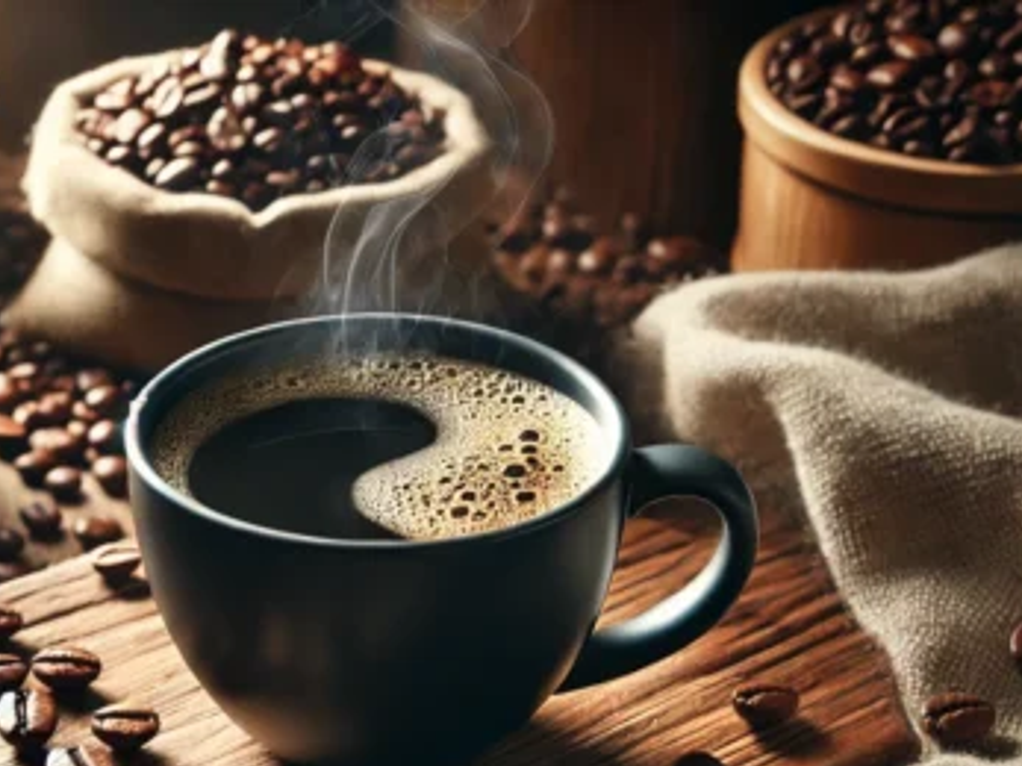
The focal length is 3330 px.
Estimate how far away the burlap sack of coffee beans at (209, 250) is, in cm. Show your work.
Endpoints: (20, 185), (490, 185)
Real size ≈ 11.5 cm
Size in the image = 490 - 20 = 470 px
Depth = focal length × real size / size in the image = 3330 × 11.5 / 470 = 81.5 cm
